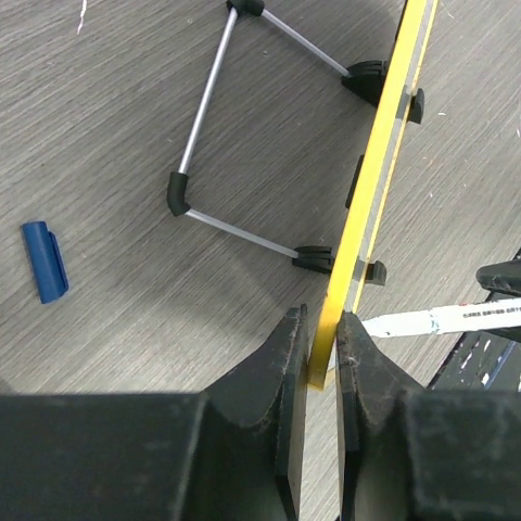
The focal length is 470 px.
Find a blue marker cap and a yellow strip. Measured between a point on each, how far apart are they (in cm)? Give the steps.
Blue marker cap: at (40, 239), depth ~ 23.8 cm
Yellow strip: at (325, 335), depth ~ 13.4 cm
Offset across the image ~ 14.9 cm
Depth offset = 23.8 - 13.4 = 10.4 cm
Straight-line distance = sqrt(offset across the image**2 + depth offset**2) = sqrt(14.9**2 + 10.4**2) = 18.2 cm
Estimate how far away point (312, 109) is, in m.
0.345
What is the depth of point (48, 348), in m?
0.248
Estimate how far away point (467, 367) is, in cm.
45.6
